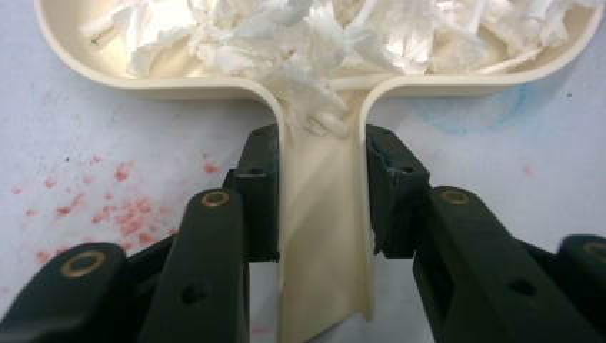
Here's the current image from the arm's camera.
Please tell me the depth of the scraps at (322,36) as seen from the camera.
Approximately 10.0 cm.

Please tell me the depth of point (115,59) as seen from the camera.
Approximately 10.4 cm.

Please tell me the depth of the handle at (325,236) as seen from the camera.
Approximately 9.5 cm.

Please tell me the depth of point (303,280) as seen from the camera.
Approximately 9.3 cm.

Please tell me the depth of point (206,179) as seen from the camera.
Approximately 11.0 cm.

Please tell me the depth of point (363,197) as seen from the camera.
Approximately 9.0 cm.

